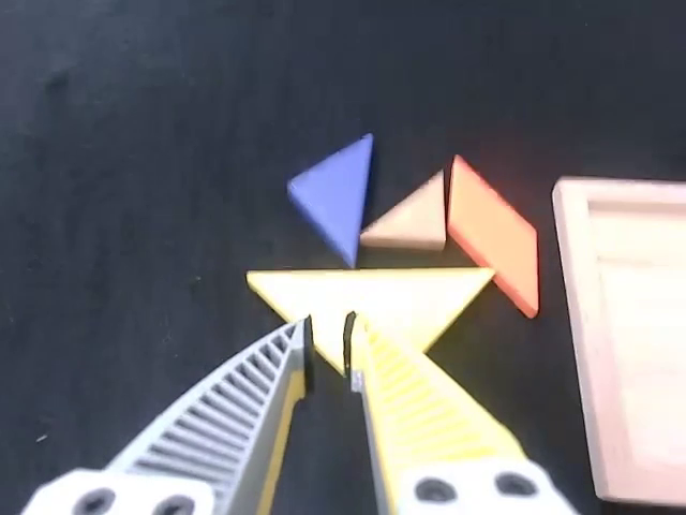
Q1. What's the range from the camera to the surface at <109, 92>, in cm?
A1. Approx. 24.4 cm

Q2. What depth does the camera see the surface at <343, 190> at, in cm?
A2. Approx. 20.5 cm

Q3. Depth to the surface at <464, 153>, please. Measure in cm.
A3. Approx. 22.1 cm

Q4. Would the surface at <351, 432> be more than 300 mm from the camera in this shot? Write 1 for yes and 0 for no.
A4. 0

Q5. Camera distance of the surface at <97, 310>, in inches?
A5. Approx. 7.5 in

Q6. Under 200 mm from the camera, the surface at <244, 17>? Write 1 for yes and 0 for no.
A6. 0

